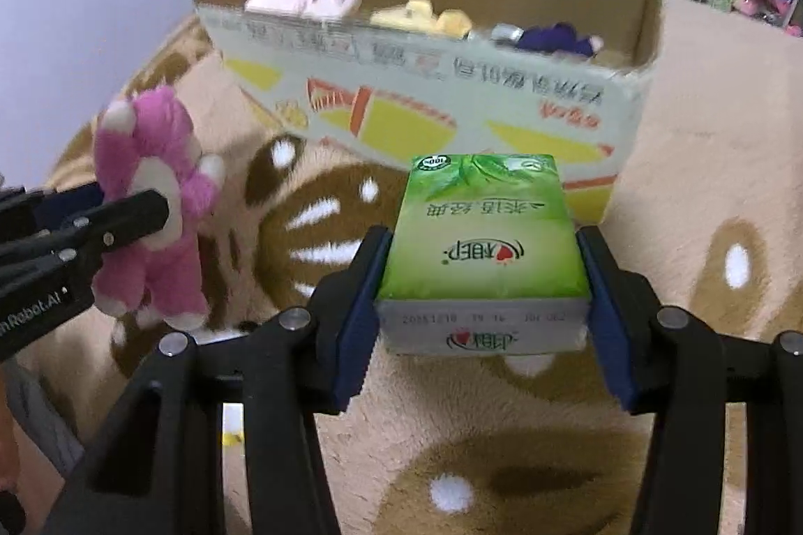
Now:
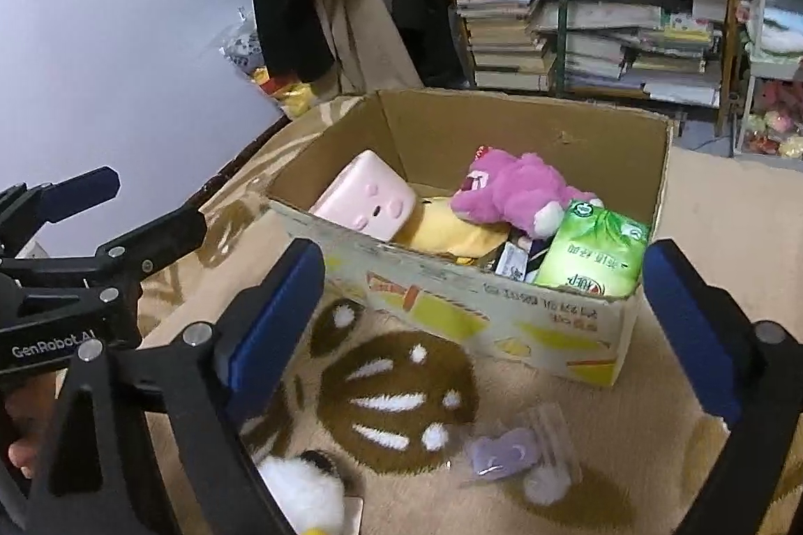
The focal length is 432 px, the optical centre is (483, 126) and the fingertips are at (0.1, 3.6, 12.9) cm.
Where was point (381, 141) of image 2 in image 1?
out of view
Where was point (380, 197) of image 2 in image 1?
out of view
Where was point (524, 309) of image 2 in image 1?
[505, 98]
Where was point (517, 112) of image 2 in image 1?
out of view
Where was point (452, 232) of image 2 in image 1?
[407, 25]
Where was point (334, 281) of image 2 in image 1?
[271, 108]
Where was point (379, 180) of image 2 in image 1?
out of view
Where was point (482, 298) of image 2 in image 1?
[450, 87]
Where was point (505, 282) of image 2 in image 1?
[483, 51]
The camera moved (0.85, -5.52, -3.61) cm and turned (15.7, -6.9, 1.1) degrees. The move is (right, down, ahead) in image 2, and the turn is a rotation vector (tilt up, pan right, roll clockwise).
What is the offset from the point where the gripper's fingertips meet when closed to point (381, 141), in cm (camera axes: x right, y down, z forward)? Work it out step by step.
In image 1: out of view, so can't triangulate
Depth ≈ 37.5 cm
Right of the camera = (x - centre x) * depth / focal length = (381 - 483) * 37.5 / 432 = -8.9 cm
Down from the camera = (y - centre y) * depth / focal length = (141 - 126) * 37.5 / 432 = 1.3 cm
Offset = (right, down, depth) - fingertips = (-8.9, 1.3, 37.5) - (0.1, 3.6, 12.9) = (-9.0, -2.3, 24.6) cm
Is that point where the fingertips would close? no
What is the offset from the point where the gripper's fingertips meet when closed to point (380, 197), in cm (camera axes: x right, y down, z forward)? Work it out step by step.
In image 1: out of view, so can't triangulate
Depth ≈ 28.4 cm
Right of the camera ≈ -7.0 cm
Down from the camera ≈ 4.8 cm
Offset = (right, down, depth) - fingertips = (-7.0, 4.8, 28.4) - (0.1, 3.6, 12.9) = (-7.1, 1.2, 15.5) cm
Is that point where the fingertips would close? no
